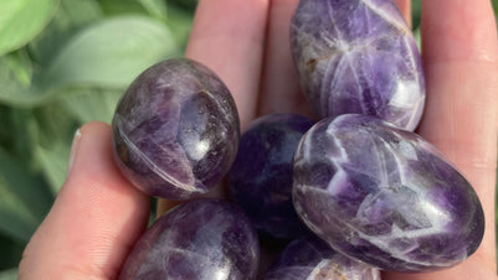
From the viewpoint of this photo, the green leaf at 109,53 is 26.1 cm away.
